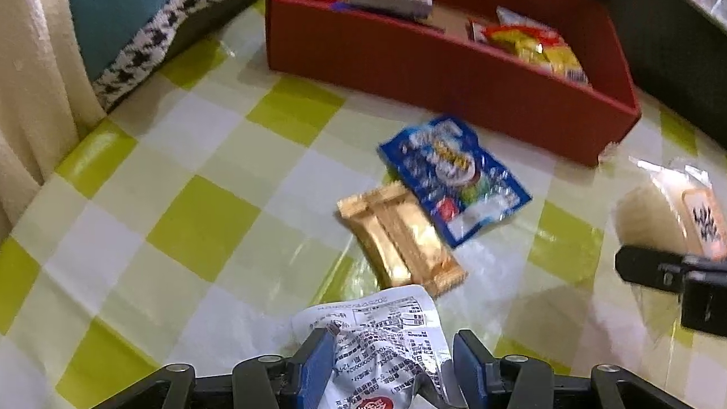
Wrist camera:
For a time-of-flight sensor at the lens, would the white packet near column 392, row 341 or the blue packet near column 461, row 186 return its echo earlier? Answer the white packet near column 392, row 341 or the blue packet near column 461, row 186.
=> the white packet
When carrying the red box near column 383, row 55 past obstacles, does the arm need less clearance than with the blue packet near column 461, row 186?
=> no
